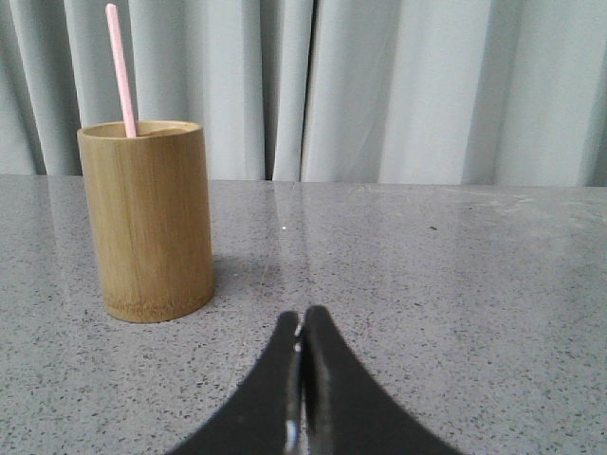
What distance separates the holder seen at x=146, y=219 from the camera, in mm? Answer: 298mm
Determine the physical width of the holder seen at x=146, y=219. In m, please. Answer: 0.077m
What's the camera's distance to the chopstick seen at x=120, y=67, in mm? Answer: 342mm
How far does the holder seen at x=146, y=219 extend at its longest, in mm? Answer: 149mm
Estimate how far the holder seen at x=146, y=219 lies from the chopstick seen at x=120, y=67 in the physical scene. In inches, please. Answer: 4.8in
